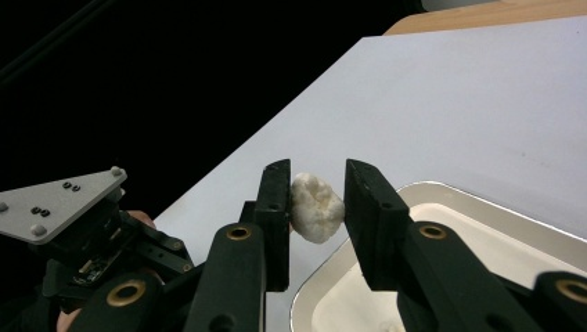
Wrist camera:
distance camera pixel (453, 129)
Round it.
27 centimetres
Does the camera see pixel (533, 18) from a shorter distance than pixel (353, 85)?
Yes
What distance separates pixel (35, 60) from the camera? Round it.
77 centimetres
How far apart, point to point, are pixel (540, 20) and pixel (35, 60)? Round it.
104 centimetres
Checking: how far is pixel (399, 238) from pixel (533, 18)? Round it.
40 centimetres
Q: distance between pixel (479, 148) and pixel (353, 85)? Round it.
25 centimetres
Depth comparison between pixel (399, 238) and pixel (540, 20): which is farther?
Pixel (540, 20)
